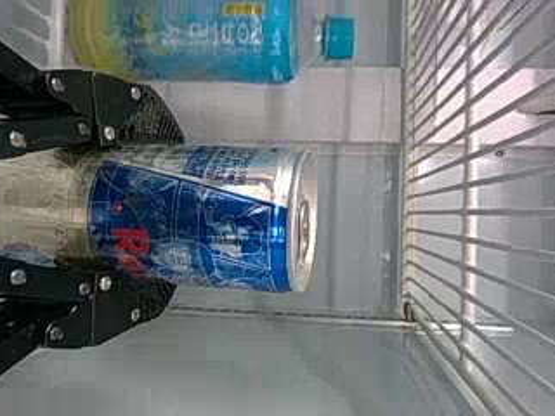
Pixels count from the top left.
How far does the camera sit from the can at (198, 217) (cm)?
12.6 centimetres
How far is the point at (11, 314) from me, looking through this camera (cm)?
11.6 centimetres
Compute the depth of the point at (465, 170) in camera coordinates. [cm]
23.0 centimetres
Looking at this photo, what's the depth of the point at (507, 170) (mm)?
405 millimetres
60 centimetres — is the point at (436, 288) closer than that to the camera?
yes
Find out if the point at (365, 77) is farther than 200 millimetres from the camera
yes
